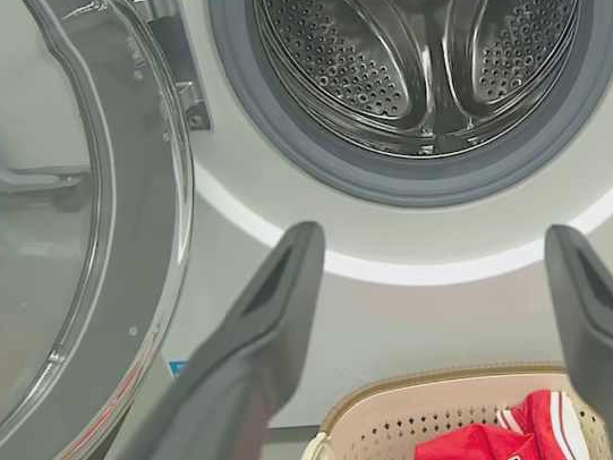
### Give me the range from the camera to the point at (349, 212).
54.1 cm.

### Between the point at (548, 125) and the point at (480, 291), how far is it?
19.6 cm.

### When you look at this picture and think about how far things are from the camera, which would you say is nearer, the point at (502, 422) or the point at (601, 10)?
The point at (601, 10).

### Estimate the distance that separates the point at (279, 79) and the point at (502, 422).
39.2 cm.

